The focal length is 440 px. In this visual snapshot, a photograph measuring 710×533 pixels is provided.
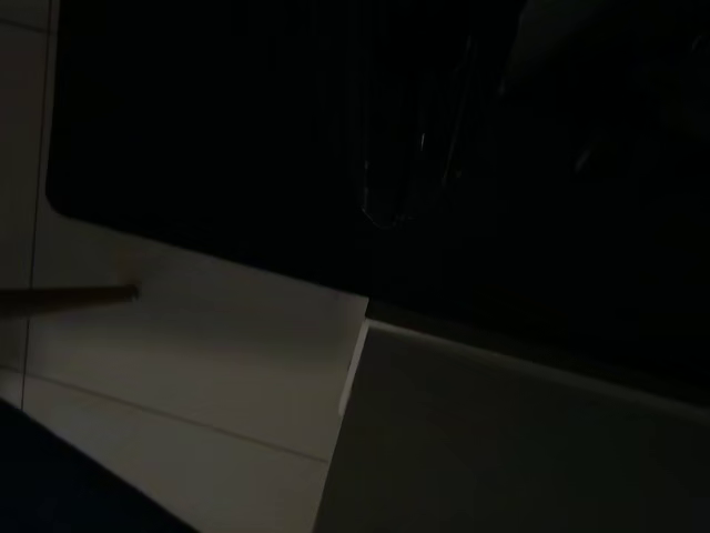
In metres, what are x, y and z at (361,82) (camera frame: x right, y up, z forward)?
(0.000, 0.029, 0.068)

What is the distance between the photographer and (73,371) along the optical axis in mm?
795

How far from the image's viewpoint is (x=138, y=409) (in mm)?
785

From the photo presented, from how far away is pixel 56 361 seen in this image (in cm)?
79.8

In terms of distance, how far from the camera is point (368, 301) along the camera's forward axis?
2.173 feet

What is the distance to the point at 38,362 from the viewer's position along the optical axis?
803mm

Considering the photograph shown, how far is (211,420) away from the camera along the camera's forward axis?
30.20 inches

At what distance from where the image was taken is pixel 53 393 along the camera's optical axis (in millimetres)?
804

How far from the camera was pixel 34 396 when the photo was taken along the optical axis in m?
0.808

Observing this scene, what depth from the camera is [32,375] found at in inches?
31.74
